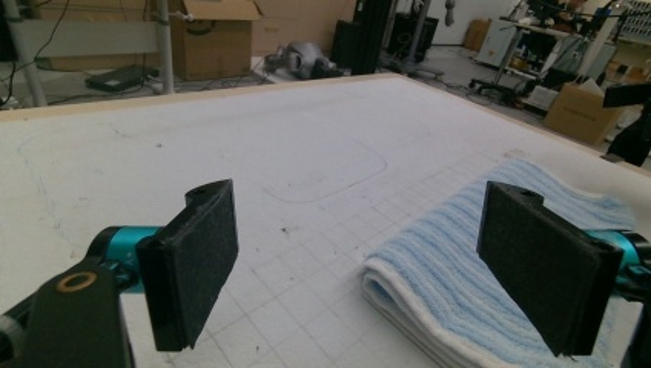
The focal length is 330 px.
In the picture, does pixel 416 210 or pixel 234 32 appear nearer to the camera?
pixel 416 210

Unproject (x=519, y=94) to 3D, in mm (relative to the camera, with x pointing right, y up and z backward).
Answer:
(1900, 882, -3246)

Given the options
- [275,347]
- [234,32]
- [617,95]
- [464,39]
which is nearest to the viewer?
[275,347]

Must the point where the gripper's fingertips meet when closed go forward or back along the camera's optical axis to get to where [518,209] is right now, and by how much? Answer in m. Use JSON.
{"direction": "back", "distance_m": 0.030}

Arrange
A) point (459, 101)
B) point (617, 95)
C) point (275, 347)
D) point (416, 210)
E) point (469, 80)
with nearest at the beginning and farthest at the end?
point (275, 347) < point (416, 210) < point (617, 95) < point (459, 101) < point (469, 80)

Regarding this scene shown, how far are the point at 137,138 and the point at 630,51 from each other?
4672mm

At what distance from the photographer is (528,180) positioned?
358 millimetres

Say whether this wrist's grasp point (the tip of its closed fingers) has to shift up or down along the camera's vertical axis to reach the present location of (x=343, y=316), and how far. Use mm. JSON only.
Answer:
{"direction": "down", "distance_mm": 67}

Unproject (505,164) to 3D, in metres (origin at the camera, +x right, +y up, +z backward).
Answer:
(0.209, 0.022, -0.386)

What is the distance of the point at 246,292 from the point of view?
0.189 meters

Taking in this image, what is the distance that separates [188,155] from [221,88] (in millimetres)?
2113

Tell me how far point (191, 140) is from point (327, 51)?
3.222m

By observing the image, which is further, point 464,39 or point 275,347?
point 464,39

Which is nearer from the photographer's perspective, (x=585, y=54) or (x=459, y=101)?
(x=459, y=101)

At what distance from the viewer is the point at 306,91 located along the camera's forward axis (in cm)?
50.6

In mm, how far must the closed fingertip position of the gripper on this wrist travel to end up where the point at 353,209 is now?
161

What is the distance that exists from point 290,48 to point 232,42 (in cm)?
43.3

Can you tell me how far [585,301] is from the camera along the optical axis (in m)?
0.062

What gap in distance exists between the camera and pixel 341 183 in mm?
303

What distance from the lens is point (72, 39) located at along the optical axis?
148.4 cm

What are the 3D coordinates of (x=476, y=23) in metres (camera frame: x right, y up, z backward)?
(2.062, 2.194, -4.522)

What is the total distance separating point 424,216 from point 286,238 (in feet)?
0.368

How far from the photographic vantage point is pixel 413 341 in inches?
7.09

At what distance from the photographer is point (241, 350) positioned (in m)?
0.161

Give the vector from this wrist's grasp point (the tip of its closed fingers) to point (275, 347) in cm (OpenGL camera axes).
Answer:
(-3.5, -7.4, -5.2)

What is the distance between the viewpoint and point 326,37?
3.203 metres

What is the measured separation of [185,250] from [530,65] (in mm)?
4387
